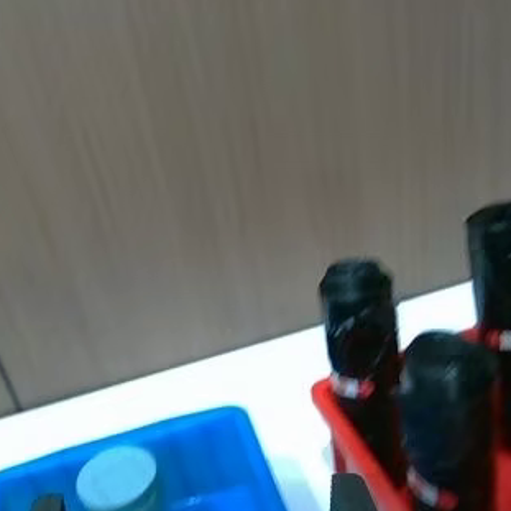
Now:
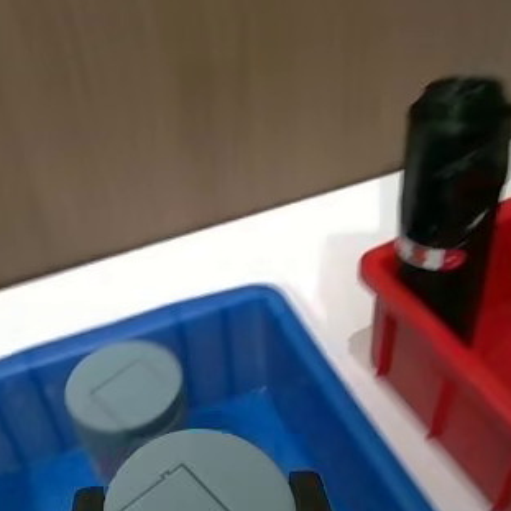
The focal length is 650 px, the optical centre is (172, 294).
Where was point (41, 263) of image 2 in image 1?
[94, 380]
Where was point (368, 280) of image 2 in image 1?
[316, 404]
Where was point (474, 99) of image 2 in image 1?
[361, 277]
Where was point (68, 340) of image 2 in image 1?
[92, 444]
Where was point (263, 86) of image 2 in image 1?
[264, 243]
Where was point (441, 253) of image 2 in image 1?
[355, 386]
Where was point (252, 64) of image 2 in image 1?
[253, 228]
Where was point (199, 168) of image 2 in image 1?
[217, 306]
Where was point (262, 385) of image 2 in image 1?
[243, 483]
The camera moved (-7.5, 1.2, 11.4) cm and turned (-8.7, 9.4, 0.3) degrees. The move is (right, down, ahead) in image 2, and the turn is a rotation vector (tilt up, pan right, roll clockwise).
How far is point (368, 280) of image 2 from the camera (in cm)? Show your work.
Match in image 1: (316, 404)
Lens distortion: small
Without the rotation = (316, 404) rotated by (8.7, -9.4, -0.3) degrees = (206, 302)
Disparity in x = 206 − 368 = -162 px
Pixels from centre = 206 − 172 = 34 px
Depth = (focal length × move right − pixels from centre × move ahead) / disparity = (650 × (-7.5) − 34 × 11.4) / (-162) = (-4875 − 387.6) / (-162) = -5262.6 / (-162) = 32.5 cm
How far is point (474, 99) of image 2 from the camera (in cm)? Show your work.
Match in image 1: (361, 277)
Lens distortion: small
Without the rotation = (361, 277) rotated by (8.7, -9.4, -0.3) degrees = (251, 178)
Disparity in x = 251 − 474 = -223 px
Pixels from centre = 251 − 172 = 79 px
Depth = (focal length × move right − pixels from centre × move ahead) / disparity = (650 × (-7.5) − 79 × 11.4) / (-223) = (-4875 − 900.6) / (-223) = -5775.6 / (-223) = 25.9 cm
